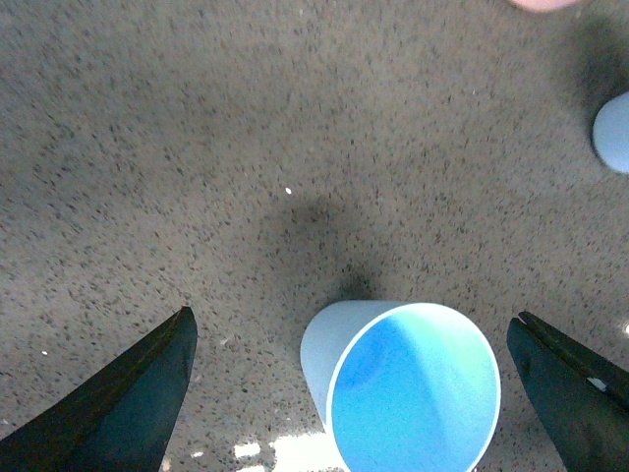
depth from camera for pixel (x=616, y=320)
28.5 centimeters
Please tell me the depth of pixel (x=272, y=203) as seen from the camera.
22.1 centimeters
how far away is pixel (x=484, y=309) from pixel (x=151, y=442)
22.7 centimeters
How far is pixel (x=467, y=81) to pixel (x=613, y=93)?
12.9 centimeters
